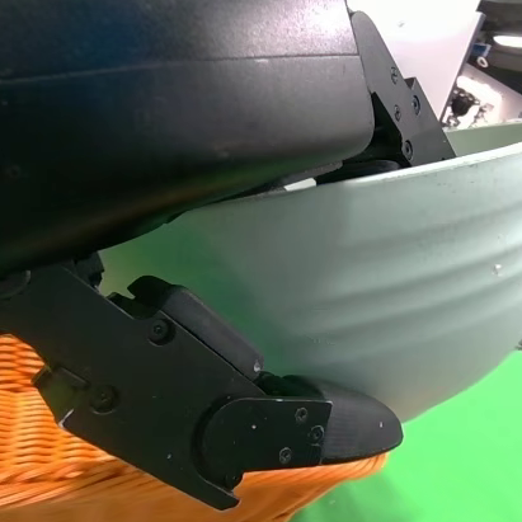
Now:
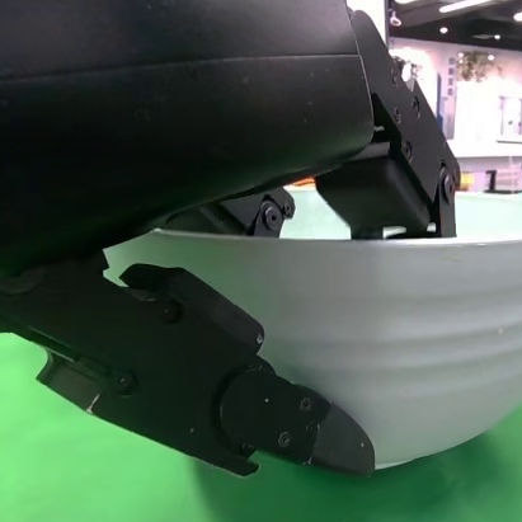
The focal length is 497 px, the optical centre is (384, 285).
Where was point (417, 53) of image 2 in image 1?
[493, 94]
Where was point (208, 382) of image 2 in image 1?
on the gripper
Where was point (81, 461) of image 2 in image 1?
out of view
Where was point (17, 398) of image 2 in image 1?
out of view
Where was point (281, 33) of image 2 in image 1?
moved
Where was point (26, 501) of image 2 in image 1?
out of view
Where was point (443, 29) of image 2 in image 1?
out of view
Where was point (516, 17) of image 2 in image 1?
out of view
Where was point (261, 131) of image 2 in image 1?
on the gripper
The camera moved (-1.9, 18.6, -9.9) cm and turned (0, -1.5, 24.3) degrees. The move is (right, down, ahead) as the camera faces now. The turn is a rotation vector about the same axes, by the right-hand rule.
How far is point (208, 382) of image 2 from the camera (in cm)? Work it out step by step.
In image 1: it moves with the camera, so can't triangulate
Depth by eye ≈ 7.6 cm
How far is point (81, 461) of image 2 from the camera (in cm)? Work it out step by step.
In image 1: out of view, so can't triangulate
Depth by eye ≈ 20.2 cm
